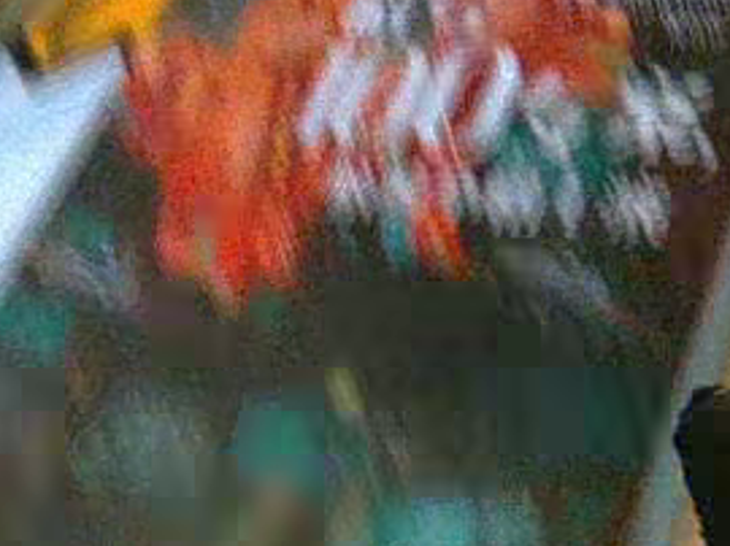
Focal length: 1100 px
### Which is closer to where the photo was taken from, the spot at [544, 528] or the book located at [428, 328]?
It's the spot at [544, 528].

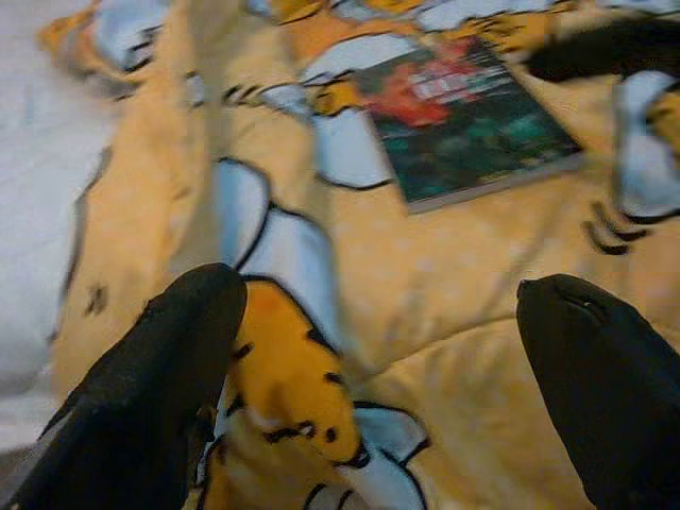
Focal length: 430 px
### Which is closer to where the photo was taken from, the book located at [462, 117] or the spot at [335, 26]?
It's the book located at [462, 117].

